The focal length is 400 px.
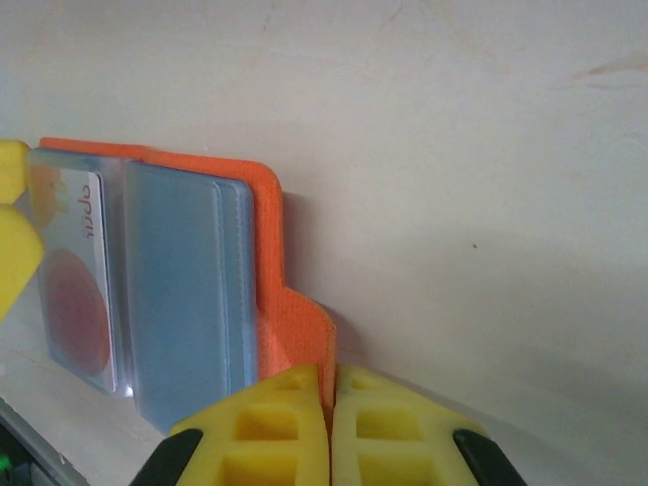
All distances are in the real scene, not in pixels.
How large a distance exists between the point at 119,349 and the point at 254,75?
109mm

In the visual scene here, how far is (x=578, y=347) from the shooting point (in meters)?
0.078

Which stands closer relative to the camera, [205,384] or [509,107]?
[509,107]

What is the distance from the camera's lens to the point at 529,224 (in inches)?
3.08

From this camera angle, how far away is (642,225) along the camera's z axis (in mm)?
69

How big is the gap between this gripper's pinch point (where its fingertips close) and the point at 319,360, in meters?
0.006

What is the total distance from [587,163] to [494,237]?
0.069 ft

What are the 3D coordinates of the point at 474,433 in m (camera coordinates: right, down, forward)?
(0.024, 0.030, 0.063)

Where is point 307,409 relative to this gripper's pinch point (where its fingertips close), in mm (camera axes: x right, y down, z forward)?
(-4, -4, -24)

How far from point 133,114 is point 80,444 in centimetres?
18.6

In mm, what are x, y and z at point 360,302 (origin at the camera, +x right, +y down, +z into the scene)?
(10, 15, 102)

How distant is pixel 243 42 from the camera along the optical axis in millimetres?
107

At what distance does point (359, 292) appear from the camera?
102 mm

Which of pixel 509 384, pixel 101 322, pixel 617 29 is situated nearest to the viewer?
pixel 617 29

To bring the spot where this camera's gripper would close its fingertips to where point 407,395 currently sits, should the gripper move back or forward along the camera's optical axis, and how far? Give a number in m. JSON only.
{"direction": "back", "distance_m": 0.019}

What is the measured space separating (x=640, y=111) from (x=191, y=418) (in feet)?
0.302

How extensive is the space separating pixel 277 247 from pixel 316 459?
0.055m

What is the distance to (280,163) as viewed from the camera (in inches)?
4.24

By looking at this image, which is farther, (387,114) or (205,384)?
(205,384)

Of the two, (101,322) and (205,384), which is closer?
(205,384)

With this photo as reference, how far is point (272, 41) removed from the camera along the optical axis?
10.2 centimetres

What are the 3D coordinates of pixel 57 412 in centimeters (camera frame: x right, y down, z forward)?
(-15.1, 9.7, 22.5)

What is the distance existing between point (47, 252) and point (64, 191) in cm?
3.2

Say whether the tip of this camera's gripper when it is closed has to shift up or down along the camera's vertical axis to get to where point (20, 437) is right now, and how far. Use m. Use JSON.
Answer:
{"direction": "down", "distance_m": 0.099}

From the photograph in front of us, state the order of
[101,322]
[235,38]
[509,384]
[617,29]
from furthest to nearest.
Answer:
[101,322]
[235,38]
[509,384]
[617,29]

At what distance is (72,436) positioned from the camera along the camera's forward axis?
0.722 ft

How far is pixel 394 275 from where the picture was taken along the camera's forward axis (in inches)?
3.78
